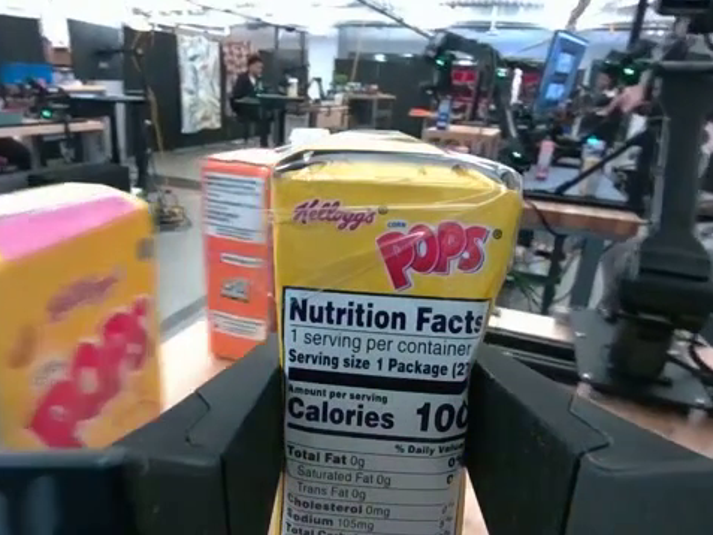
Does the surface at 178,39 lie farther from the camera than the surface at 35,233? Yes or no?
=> Yes.
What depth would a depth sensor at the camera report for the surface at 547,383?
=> Approximately 3.2 inches.
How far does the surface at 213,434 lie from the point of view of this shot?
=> Its depth is about 2.4 inches.
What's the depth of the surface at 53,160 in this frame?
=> Roughly 130.2 inches from the viewpoint.
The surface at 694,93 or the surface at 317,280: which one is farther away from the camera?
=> The surface at 694,93, I'd say.
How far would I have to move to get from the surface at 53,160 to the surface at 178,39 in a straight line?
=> Close to 80.9 inches.
